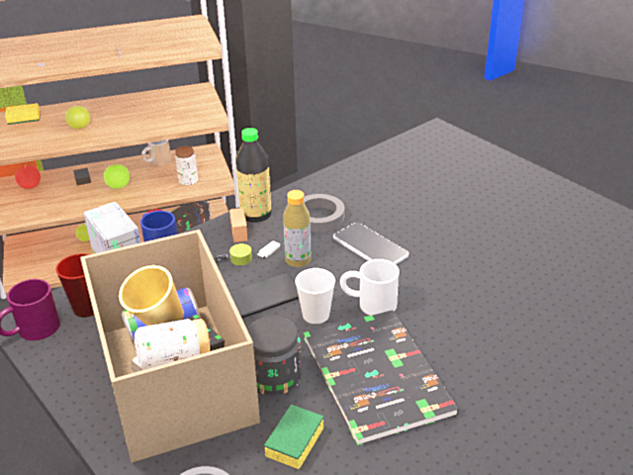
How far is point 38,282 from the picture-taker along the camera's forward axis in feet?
4.56

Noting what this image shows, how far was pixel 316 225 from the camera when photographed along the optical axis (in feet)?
5.30

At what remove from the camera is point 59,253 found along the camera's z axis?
2642mm

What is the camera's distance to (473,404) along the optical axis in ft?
4.08

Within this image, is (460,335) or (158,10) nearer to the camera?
(460,335)

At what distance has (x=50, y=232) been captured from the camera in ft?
9.01

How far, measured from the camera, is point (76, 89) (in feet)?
12.17

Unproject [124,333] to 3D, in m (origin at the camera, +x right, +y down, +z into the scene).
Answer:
(-0.338, 0.170, 1.384)

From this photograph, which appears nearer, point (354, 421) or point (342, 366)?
point (354, 421)

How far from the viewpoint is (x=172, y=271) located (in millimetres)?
1368

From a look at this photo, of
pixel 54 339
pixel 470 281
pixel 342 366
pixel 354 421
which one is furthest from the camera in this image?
pixel 470 281

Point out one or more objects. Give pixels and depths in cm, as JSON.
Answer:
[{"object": "cup", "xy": [316, 302], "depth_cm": 136.2}, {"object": "jar", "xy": [170, 342], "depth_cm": 111.9}]

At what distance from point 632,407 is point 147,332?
0.75 metres

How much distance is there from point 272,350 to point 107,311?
1.103 feet

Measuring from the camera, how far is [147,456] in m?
1.17

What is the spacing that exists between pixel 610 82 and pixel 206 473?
3173 mm

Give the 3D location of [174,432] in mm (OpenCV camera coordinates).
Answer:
(-210, 288, 1163)

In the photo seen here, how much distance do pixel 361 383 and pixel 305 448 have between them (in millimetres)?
163
